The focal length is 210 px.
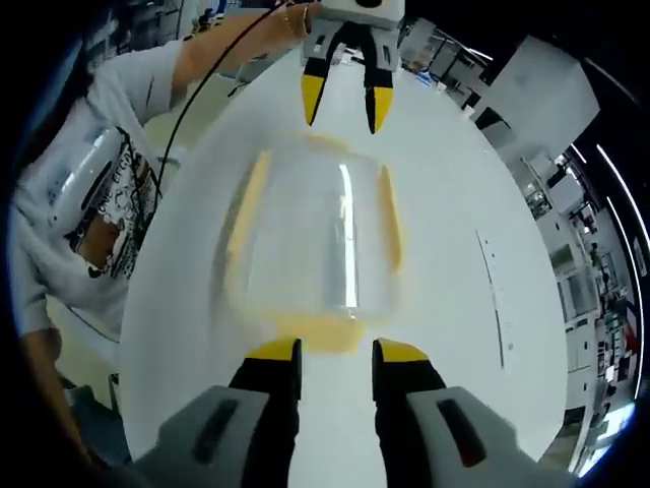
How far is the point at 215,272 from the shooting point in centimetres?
19.9

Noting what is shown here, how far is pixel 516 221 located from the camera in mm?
525

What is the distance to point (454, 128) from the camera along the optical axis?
2.324 feet

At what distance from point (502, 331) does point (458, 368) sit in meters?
0.148

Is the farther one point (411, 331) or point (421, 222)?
point (421, 222)

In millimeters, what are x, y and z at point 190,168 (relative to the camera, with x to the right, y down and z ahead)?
(-212, -115, 242)

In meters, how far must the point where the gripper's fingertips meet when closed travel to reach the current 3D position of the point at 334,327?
0.092

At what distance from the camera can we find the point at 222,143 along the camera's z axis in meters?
0.280

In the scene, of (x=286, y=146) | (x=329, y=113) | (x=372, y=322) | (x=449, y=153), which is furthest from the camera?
(x=449, y=153)

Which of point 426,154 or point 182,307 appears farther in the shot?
point 426,154

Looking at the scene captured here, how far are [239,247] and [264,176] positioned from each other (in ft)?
0.372

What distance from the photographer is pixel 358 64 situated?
0.790 meters

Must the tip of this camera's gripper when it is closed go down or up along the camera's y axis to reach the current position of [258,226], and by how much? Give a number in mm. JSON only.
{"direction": "up", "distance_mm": 80}

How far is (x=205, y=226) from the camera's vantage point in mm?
216

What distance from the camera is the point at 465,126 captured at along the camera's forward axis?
832mm

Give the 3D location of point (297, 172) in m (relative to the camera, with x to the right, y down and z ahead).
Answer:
(-0.058, -0.110, 0.296)

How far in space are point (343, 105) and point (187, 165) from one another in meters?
0.399

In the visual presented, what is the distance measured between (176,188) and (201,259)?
0.119 m

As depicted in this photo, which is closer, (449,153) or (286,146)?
(286,146)

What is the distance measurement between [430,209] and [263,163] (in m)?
0.290

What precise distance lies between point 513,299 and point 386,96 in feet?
1.502

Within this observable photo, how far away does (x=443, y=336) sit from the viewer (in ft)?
0.816

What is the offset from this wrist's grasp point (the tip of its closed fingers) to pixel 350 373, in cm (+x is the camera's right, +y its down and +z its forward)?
(0.3, 7.6, 6.8)

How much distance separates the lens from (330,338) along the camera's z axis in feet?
0.682

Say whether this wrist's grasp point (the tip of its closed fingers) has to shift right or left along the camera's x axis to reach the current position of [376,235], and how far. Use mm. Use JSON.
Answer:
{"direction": "right", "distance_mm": 42}

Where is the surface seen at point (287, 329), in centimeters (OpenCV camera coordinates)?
(-4.8, 8.2, 19.9)

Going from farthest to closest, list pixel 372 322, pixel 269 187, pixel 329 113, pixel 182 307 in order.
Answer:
pixel 329 113 > pixel 269 187 > pixel 372 322 > pixel 182 307
